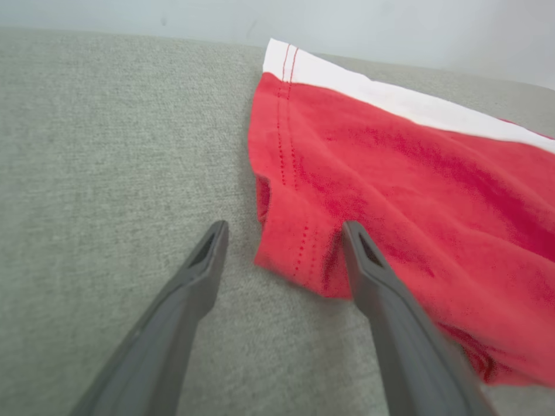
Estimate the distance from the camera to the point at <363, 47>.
0.41 m
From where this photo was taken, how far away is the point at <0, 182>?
0.09 m
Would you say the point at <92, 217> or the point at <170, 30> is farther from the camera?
the point at <170, 30>
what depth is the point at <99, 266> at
0.08 m
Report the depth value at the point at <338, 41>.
0.39 m
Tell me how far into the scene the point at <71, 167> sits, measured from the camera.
0.10 m
